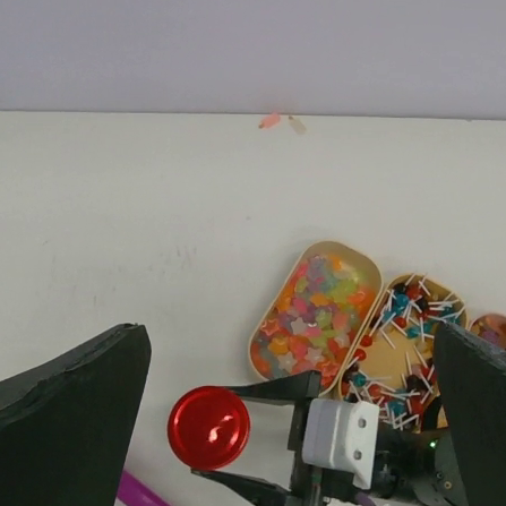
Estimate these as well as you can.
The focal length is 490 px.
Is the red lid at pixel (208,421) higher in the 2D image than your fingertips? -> No.
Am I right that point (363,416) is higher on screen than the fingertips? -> No.
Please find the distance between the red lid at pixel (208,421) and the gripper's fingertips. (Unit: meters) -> Estimated at 0.254 m.
